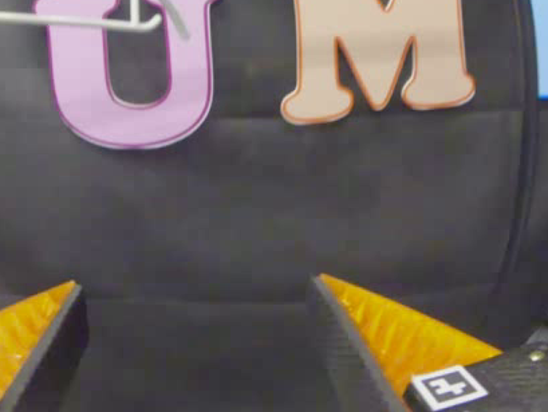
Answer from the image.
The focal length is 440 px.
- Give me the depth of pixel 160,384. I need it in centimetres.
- approximately 74.3 centimetres
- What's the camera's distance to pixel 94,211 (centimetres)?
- approximately 63.8 centimetres
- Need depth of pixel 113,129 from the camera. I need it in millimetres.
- approximately 615 millimetres
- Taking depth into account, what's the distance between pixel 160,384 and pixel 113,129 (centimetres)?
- approximately 54.5 centimetres
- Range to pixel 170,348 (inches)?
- approximately 28.3 inches
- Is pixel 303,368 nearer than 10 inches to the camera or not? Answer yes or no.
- no
